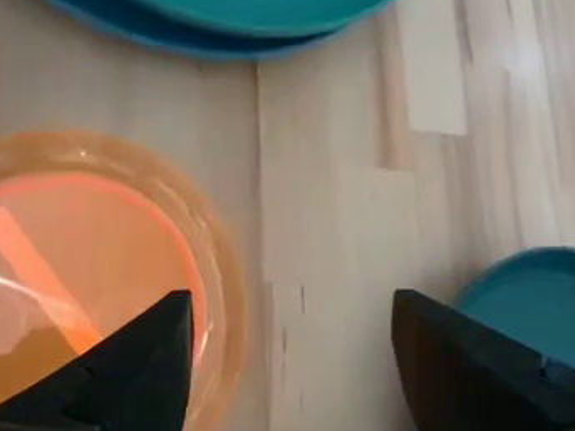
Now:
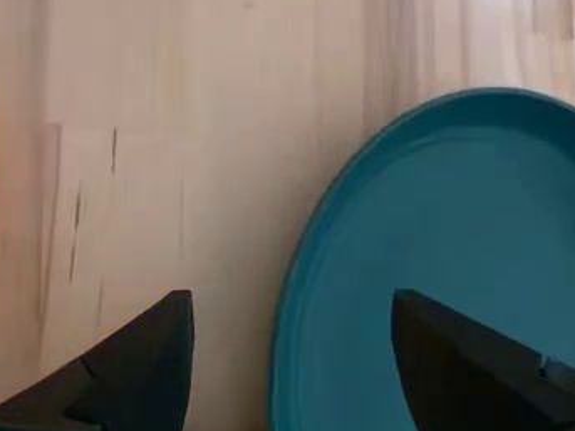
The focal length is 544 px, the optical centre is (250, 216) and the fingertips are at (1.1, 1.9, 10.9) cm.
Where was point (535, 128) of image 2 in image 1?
[573, 269]
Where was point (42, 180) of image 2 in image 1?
[263, 319]
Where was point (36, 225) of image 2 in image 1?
[261, 351]
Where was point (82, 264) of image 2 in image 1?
[289, 377]
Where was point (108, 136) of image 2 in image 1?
[298, 290]
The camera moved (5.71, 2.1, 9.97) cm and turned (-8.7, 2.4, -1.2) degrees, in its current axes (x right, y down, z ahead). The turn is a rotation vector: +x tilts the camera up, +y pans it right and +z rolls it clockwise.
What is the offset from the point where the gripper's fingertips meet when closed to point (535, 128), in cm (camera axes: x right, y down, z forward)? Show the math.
Same point in image 1: (573, 269)
Lens distortion: small
Corrected for the turn = (573, 269) rotated by (8.7, -2.4, 1.2) degrees = (541, 192)
Shift in y = 192 - 128 = 64 px
Pixels from centre = 192 - 216 = -24 px
Depth = (focal length * move down - pixels from centre * move ahead) / shift = (544 * 2.1 - (-24) * 9.97) / 64 = (1142.4 - (-239.28)) / 64 = 1381.68 / 64 = 21.6 cm
Right of the camera = (x - centre x) * depth / focal length = (535 - 250) * 21.6 / 544 = 11.3 cm
Down from the camera = (y - centre y) * depth / focal length = (128 - 216) * 21.6 / 544 = -3.5 cm
Offset = (right, down, depth) - fingertips = (11.3, -3.5, 21.6) - (1.1, 1.9, 10.9) = (10.2, -5.4, 10.7) cm
If I closed now, would that point be between the fingertips? no
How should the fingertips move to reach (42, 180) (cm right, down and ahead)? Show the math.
Same point in image 1: (263, 319)
Lens distortion: small
Corrected for the turn = (263, 319) rotated by (8.7, -2.4, 1.2) degrees = (239, 235)
Shift in x = 239 - 42 = 197 px
Pixels from centre = 239 - 250 = -11 px
Depth = (focal length * move right - pixels from centre * move ahead) / shift = (544 * 5.71 - (-11) * 9.97) / 197 = (3106.24 - (-109.67)) / 197 = 3215.91 / 197 = 16.3 cm
Right of the camera = (x - centre x) * depth / focal length = (42 - 250) * 16.3 / 544 = -6.2 cm
Down from the camera = (y - centre y) * depth / focal length = (180 - 216) * 16.3 / 544 = -1.1 cm
Offset = (right, down, depth) - fingertips = (-6.2, -1.1, 16.3) - (1.1, 1.9, 10.9) = (-7.3, -3.0, 5.4) cm
If I closed now, would that point be between the fingertips? no
